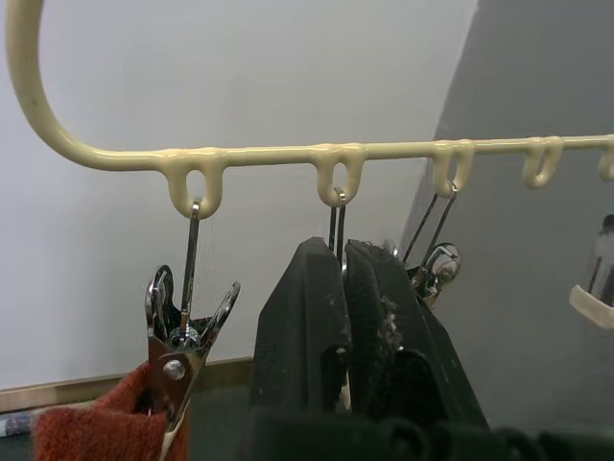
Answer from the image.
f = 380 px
(1) Quick one: the spot at pixel (234, 65) or the spot at pixel (89, 158), which is farther out from the camera?
Solution: the spot at pixel (234, 65)
(2) The spot at pixel (443, 151) vs the spot at pixel (336, 260): is the first one nearer the camera?
Solution: no
(3) Which one is more in the foreground, the spot at pixel (519, 439) or the spot at pixel (41, 426)?
Solution: the spot at pixel (519, 439)
(4) Is the gap between the camera and the spot at pixel (351, 252) smaller than 12 centimetres?
Solution: yes
